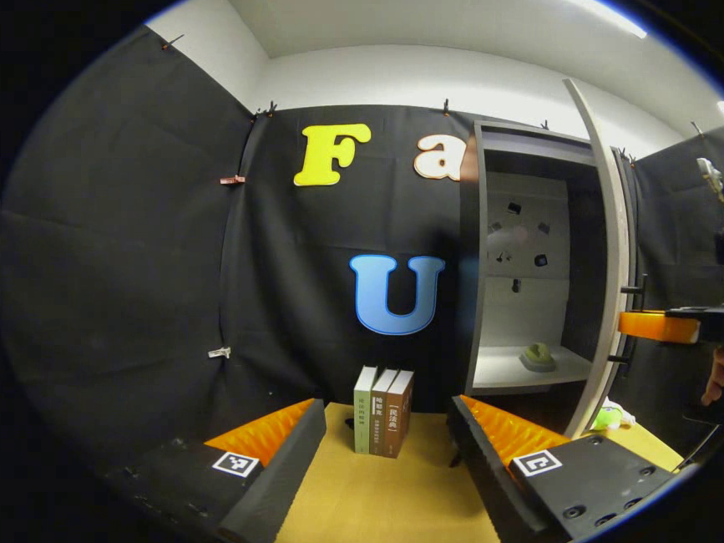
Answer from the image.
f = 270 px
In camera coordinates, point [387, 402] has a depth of 55.0 cm.
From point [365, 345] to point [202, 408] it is 63.5 cm.
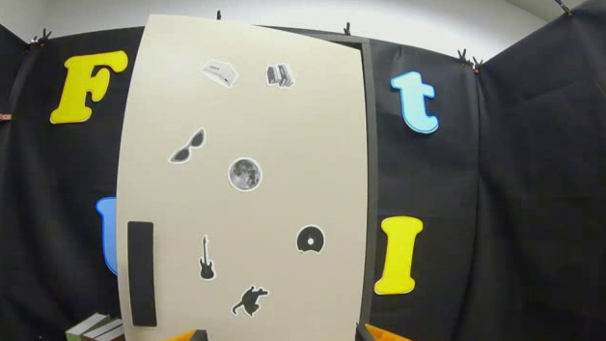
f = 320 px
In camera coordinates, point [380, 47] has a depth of 107.4 cm.
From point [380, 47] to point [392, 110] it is 30.3 cm.
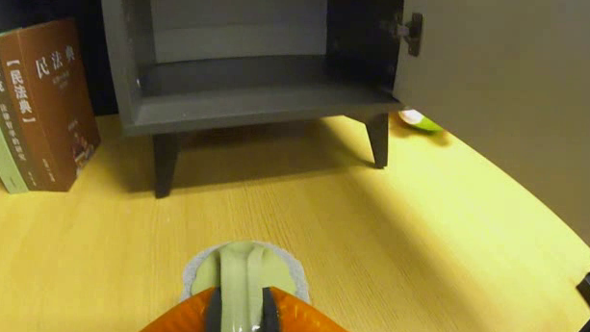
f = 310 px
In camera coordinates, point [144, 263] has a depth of 28.6 cm.
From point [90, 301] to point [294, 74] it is 44.6 cm.
